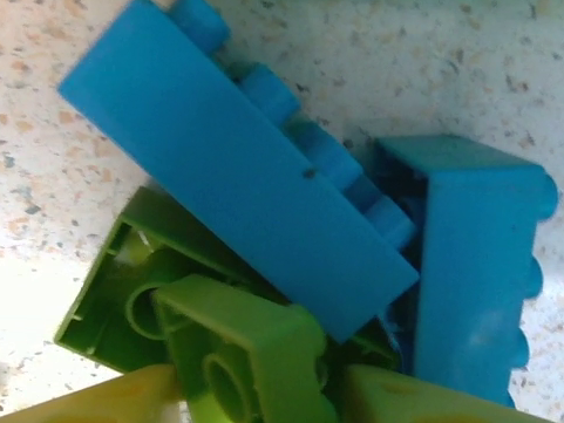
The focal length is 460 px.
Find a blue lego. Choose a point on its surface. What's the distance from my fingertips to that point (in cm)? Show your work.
Where the fingertips would meet: pixel (260, 387), depth ≈ 9.3 cm
Blue lego: pixel (260, 176), depth ≈ 7.2 cm
Forward = object depth - fingertip depth = 7.2 - 9.3 = -2.1 cm
Right of the fingertips ≈ 0.0 cm
Down from the fingertips ≈ -4.1 cm
Distance = √(forward² + right² + down²) = √((-2.1)² + 0.0² + (-4.1)²) = 4.6 cm
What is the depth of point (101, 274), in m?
0.095
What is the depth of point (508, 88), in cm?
9.9
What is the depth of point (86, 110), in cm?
6.7
